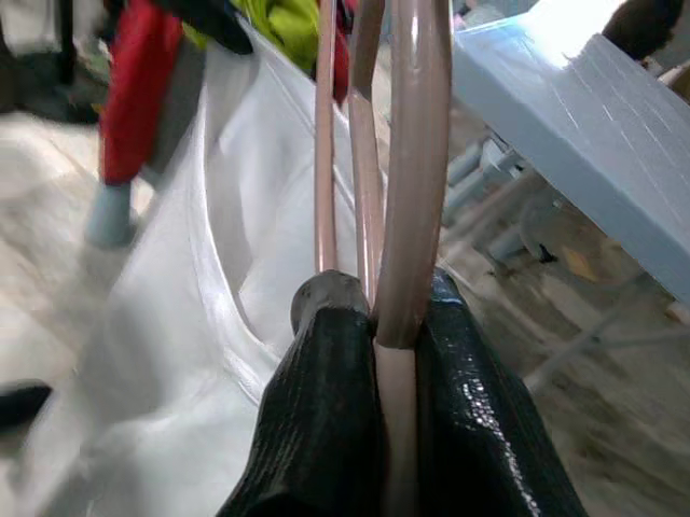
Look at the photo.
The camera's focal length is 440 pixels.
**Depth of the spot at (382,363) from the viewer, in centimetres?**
6.8

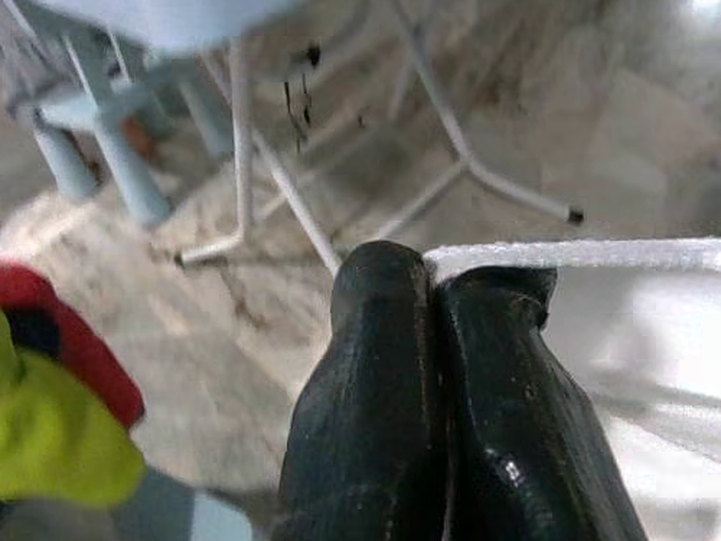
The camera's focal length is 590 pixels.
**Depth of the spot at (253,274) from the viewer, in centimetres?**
107.5

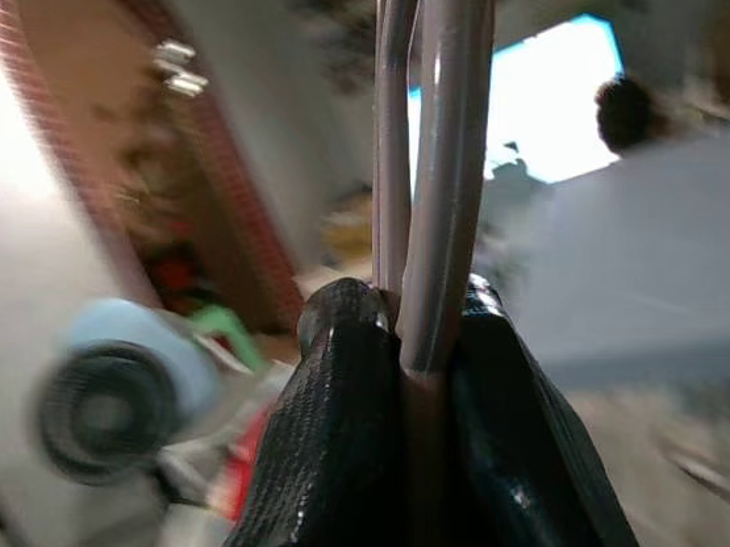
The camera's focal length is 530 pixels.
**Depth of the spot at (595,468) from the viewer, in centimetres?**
6.1

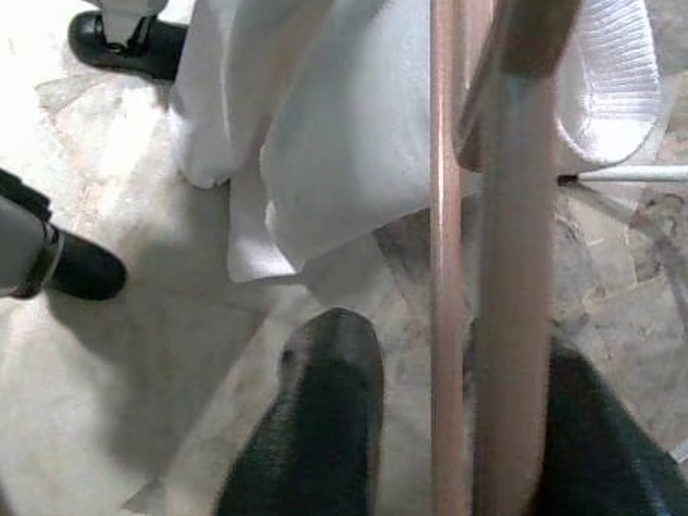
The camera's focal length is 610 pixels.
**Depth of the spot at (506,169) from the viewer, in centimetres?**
5.7

